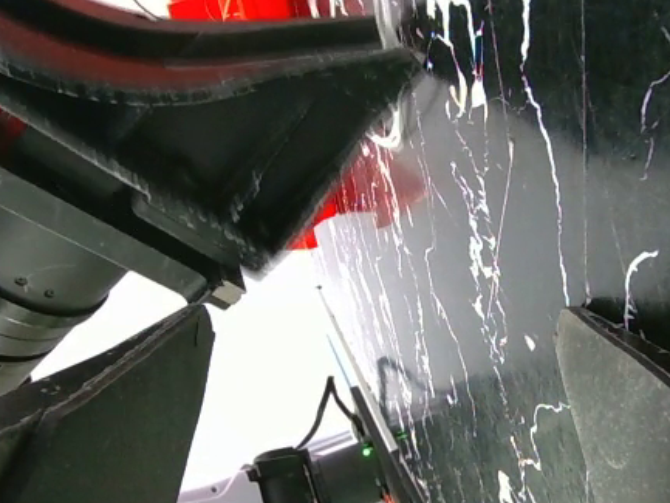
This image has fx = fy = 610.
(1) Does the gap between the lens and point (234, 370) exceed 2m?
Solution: No
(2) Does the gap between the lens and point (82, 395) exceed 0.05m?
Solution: Yes
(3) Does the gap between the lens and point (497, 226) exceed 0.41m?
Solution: No
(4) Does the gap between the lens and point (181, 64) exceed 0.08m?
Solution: Yes
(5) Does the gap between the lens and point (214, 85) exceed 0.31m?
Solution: No
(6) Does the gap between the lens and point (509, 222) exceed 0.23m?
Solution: No
